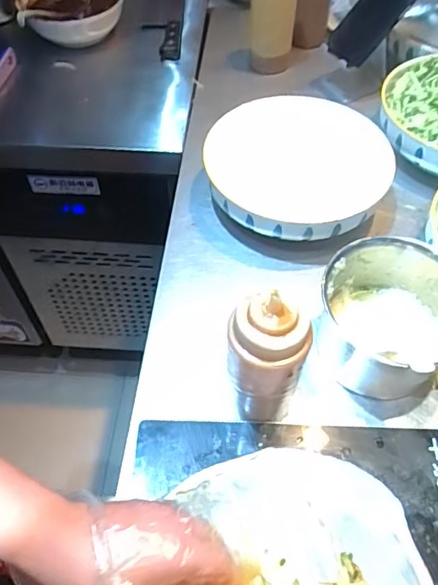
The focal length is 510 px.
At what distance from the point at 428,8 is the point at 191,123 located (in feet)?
1.35

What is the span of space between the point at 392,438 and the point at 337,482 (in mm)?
70

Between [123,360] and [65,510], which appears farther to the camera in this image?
[123,360]

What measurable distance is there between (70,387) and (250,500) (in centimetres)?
104.8

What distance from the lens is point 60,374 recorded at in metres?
1.41

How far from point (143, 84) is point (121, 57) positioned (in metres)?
0.10

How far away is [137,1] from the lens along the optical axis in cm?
106.6

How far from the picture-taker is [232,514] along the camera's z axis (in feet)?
1.40

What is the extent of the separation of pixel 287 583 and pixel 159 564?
13.1 centimetres

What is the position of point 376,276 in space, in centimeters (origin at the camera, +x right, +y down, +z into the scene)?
(16.8, -1.8, 55.2)

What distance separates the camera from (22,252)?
0.96 meters

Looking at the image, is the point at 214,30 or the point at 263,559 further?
the point at 214,30

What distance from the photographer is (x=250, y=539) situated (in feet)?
1.36

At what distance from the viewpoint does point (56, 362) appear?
1421 millimetres

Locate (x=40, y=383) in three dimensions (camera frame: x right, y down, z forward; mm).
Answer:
(-486, 247, 1394)

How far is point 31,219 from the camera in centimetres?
88.7

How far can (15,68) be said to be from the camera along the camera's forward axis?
2.731 feet

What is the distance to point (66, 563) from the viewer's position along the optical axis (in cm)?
30.9

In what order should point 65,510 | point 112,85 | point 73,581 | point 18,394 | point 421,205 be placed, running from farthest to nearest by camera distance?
point 18,394 > point 112,85 > point 421,205 > point 65,510 > point 73,581

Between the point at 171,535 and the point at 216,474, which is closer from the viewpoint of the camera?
the point at 171,535

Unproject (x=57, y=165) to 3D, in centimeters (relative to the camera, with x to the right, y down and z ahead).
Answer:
(-24.0, -18.8, 76.1)

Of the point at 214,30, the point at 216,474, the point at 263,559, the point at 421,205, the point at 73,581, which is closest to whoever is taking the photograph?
the point at 73,581

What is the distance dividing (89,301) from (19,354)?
470mm
